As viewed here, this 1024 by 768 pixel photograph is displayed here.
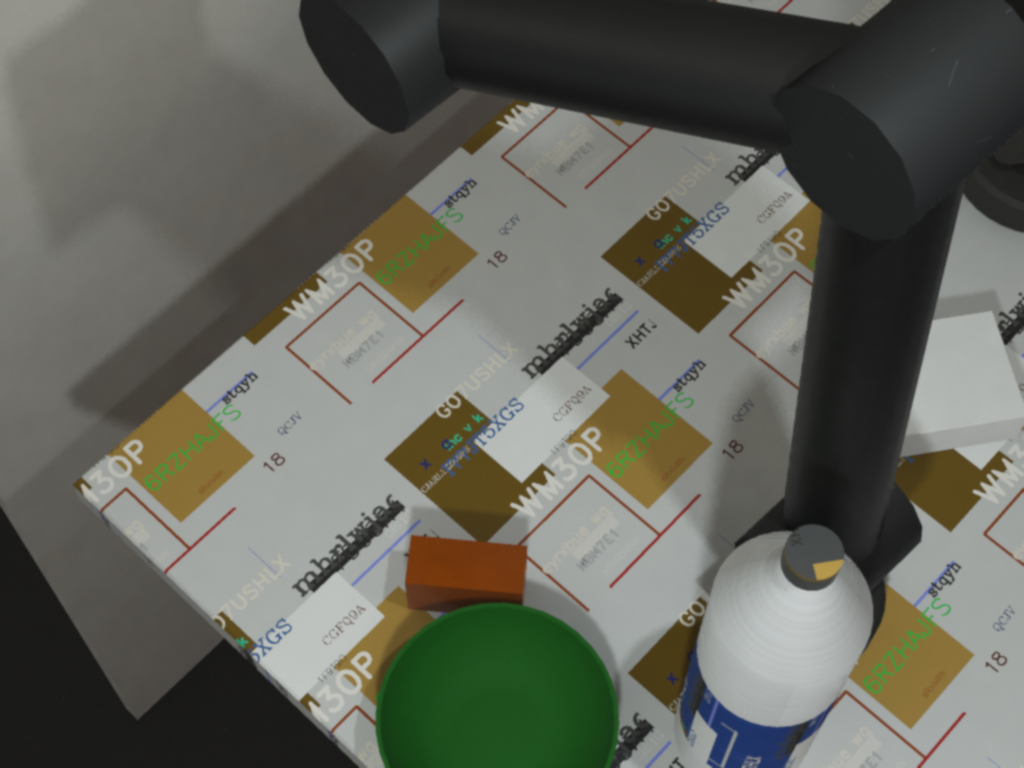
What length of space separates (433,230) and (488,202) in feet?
0.16

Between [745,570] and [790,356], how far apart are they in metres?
0.38

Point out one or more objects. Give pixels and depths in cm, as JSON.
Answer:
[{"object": "box", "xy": [964, 388], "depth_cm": 125.6}]

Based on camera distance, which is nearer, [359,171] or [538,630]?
[538,630]

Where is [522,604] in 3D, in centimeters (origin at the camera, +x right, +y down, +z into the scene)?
(0.7, 14.6, 119.1)

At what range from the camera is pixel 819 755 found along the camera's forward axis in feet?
3.85

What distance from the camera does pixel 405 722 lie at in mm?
1163

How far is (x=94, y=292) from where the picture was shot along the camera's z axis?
57.24 inches

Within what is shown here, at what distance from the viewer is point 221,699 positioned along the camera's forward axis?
2144 mm

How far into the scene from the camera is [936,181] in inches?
28.92

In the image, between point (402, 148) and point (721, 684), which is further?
point (402, 148)

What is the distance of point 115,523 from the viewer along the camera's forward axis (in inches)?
49.10

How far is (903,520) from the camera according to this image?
1095mm

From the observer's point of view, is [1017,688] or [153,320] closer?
[1017,688]

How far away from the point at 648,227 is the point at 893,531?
14.25 inches

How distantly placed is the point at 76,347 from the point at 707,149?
542 mm

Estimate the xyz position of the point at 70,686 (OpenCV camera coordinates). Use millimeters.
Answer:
(-528, 362, 2150)

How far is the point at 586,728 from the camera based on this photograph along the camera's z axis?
1.16 m
